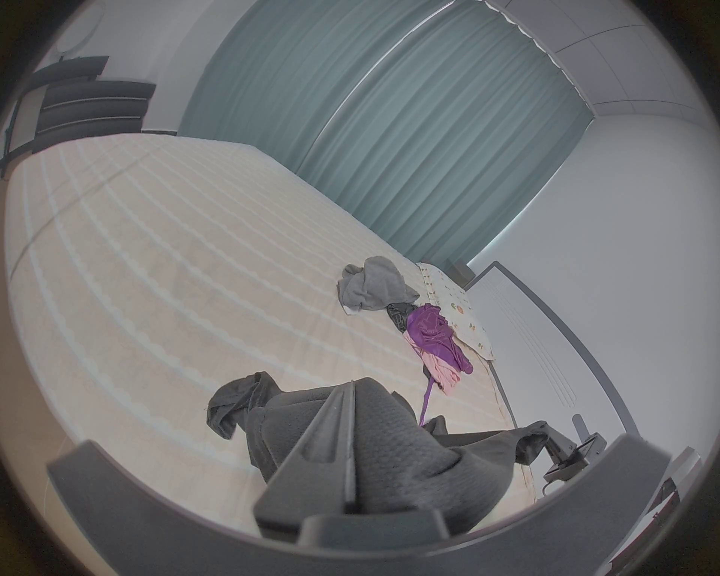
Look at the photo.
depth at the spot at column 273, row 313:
13.5 in
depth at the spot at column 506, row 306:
39.9 in
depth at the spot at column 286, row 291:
15.9 in
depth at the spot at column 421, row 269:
53.0 in
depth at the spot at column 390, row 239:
65.4 in
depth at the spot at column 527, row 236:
45.7 in
